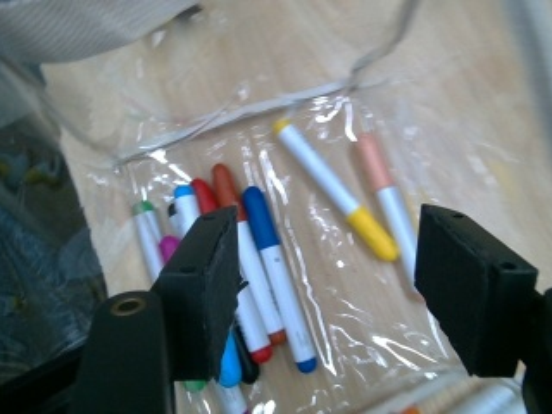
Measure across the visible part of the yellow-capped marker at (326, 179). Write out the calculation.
True size: about 13.7 cm
Endpoints: (278, 123), (394, 259)
Size in pixels = sqrt((394 - 278)^2 + (259 - 123)^2) = 179 px
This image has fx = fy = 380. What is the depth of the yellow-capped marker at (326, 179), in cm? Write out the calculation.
Depth = focal length * true size / size in pixels = 380 * 13.7 / 179 = 29.1 cm
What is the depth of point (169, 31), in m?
0.307
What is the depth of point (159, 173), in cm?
28.2
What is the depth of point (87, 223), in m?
0.271
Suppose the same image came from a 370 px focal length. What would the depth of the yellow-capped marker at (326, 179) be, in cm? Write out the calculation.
Depth = focal length * true size / size in pixels = 370 * 13.7 / 179 = 28.3 cm
